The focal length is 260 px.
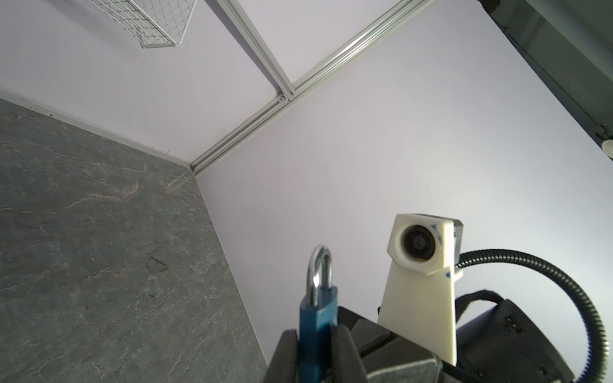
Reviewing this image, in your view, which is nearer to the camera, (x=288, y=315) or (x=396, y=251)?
(x=396, y=251)

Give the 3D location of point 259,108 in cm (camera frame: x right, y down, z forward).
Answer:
(-14.7, -24.2, 81.9)

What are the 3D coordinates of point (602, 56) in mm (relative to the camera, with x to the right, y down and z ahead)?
(1759, -750, 1535)

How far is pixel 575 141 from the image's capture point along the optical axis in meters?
0.591

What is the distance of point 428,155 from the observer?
0.680m

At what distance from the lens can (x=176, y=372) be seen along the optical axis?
438 millimetres

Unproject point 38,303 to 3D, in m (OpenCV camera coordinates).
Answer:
(-0.342, 0.134, 0.332)

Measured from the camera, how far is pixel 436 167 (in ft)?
2.198

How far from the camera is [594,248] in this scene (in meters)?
0.550

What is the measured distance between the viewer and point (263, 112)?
82.4cm

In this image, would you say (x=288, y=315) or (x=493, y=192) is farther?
(x=288, y=315)

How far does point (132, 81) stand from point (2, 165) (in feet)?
0.872

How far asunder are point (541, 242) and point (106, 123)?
3.340 feet

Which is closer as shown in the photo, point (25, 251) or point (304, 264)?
point (25, 251)

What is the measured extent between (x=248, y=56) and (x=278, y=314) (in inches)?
25.05

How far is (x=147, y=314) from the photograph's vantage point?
44.9cm

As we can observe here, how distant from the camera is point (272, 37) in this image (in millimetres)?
622

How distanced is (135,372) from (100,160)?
38.4 centimetres

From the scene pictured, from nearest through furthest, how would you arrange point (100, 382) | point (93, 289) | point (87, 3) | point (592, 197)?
point (100, 382) < point (93, 289) < point (87, 3) < point (592, 197)

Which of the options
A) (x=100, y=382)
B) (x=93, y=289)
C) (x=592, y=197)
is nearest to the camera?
(x=100, y=382)

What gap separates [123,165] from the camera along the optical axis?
0.586m

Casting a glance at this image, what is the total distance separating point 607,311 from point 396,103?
0.629 metres

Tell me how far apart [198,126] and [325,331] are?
2.533 ft
